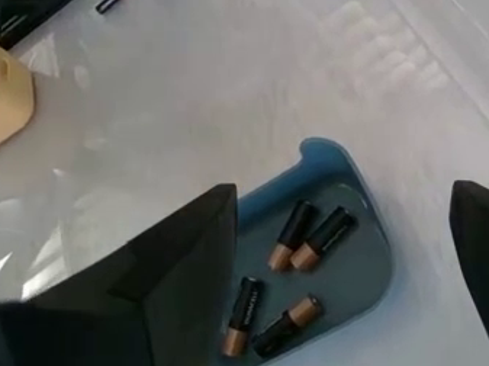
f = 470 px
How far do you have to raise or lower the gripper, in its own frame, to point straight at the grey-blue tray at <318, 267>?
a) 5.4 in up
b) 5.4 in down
b
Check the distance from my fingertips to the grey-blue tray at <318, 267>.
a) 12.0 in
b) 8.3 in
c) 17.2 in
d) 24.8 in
b
